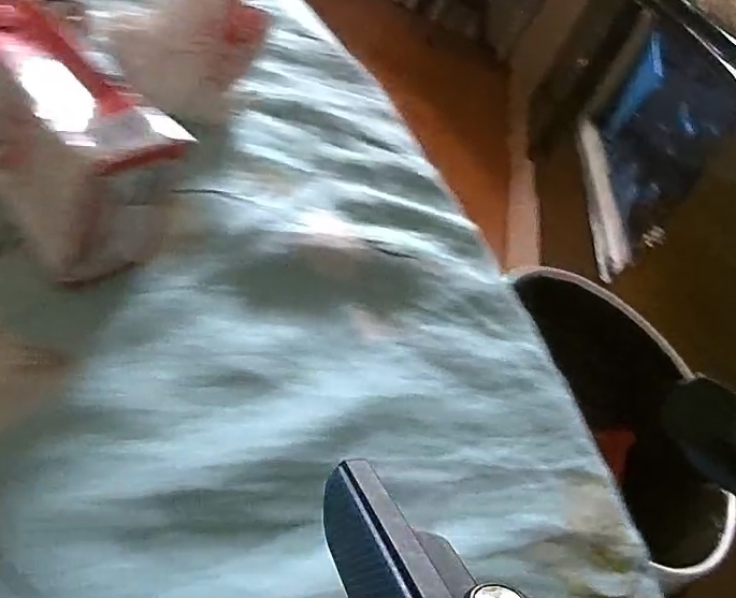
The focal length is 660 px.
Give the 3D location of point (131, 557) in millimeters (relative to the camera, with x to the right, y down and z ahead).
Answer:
(-49, 57, 130)

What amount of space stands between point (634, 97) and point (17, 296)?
117.0 cm

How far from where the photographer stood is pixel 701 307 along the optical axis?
59.7 cm

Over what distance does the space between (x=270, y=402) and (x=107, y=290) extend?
56 millimetres

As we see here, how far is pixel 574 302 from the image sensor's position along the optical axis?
42.0 cm

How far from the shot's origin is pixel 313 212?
25.1 centimetres

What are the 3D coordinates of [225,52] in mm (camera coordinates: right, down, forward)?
(-50, -94, 236)

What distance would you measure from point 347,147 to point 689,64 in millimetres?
870

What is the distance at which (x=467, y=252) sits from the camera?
0.286 metres

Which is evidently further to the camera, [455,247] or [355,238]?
[455,247]

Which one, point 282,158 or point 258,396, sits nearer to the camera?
point 258,396

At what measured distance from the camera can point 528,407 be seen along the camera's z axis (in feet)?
0.783

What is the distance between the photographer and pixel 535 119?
153.5cm

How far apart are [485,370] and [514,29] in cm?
244.0

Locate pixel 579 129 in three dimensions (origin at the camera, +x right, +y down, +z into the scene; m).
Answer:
(0.448, -0.329, 1.275)

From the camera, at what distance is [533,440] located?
9.02 inches

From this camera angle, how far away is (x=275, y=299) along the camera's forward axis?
209 mm

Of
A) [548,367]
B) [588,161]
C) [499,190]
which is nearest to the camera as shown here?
[548,367]

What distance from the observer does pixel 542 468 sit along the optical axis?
22.2 centimetres

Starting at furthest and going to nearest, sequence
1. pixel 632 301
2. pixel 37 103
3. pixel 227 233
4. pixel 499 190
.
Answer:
pixel 499 190, pixel 632 301, pixel 227 233, pixel 37 103

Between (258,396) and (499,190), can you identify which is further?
(499,190)

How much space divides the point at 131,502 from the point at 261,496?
0.033 meters

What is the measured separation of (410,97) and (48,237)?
1.666 meters
